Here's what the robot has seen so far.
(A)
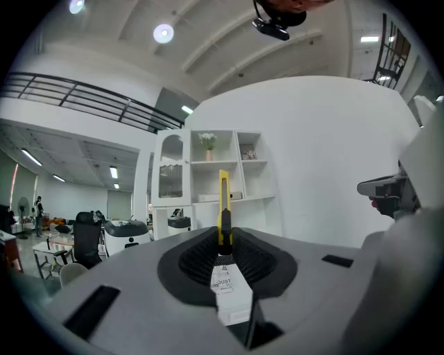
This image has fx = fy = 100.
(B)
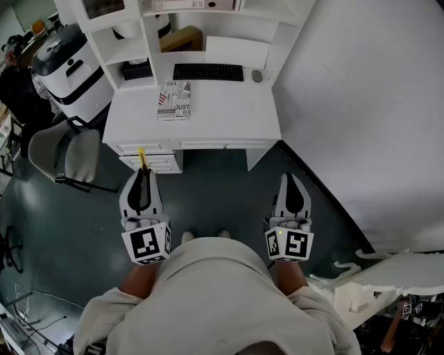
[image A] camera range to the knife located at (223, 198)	12cm
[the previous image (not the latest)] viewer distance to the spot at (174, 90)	287cm
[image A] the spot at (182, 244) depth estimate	7cm
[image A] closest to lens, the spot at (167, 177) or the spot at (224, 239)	The spot at (224, 239)
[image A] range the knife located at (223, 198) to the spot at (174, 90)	446cm
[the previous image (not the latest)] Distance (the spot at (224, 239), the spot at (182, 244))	5cm
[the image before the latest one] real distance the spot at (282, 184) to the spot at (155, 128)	294cm
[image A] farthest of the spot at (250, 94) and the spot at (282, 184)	The spot at (250, 94)
